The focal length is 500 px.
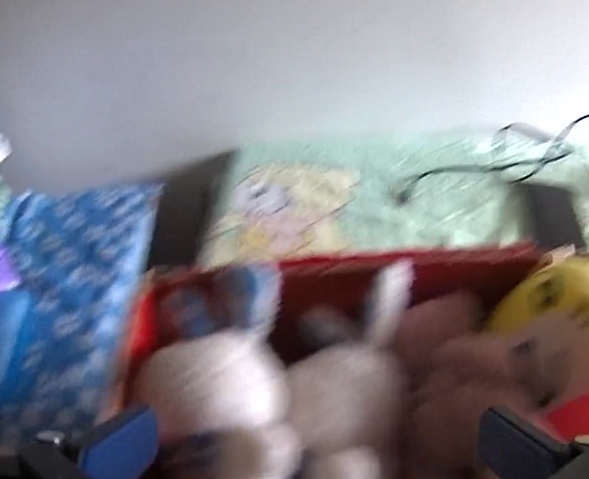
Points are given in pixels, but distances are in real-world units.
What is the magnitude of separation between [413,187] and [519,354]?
388mm

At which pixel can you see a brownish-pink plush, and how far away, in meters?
(449, 352), 0.253 meters

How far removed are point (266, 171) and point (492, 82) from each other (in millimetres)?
344

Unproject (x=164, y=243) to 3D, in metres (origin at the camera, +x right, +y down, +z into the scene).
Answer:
(-0.221, 0.004, 0.833)

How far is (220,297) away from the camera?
0.291 m

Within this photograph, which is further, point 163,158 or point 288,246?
point 163,158

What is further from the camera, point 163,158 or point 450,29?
point 163,158

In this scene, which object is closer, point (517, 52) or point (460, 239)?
point (460, 239)

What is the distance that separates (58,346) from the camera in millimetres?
446

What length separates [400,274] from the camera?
27.4 cm

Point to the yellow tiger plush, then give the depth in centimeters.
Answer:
(576, 299), 22.9 centimeters

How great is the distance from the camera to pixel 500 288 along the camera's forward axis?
0.981 ft

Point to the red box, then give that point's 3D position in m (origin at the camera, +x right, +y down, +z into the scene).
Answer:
[420, 259], at (0.075, 0.011, 0.292)

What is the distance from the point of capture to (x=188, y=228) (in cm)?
81.5

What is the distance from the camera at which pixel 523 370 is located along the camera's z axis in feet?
0.758

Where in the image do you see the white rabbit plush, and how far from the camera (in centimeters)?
(218, 399), 21.9 centimeters

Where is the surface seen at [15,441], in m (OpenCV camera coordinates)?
(-0.245, 0.167, 0.359)

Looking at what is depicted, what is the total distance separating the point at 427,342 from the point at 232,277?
0.384 ft

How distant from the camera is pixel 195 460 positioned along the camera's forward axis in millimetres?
222

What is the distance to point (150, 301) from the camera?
0.957 feet

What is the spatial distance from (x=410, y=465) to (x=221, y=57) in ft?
1.867
